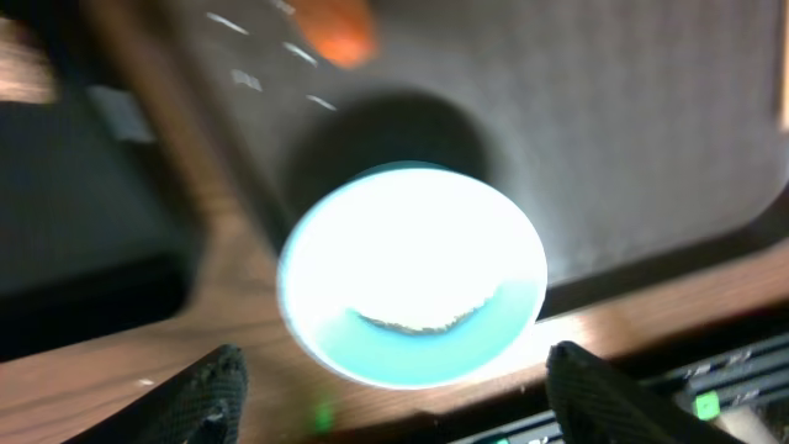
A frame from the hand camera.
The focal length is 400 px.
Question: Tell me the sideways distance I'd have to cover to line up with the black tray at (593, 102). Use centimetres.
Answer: Right 9.5 centimetres

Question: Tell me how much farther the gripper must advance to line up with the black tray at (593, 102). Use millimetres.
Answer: About 127 millimetres

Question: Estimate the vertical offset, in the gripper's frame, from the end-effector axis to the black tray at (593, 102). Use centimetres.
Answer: Up 4.0 centimetres

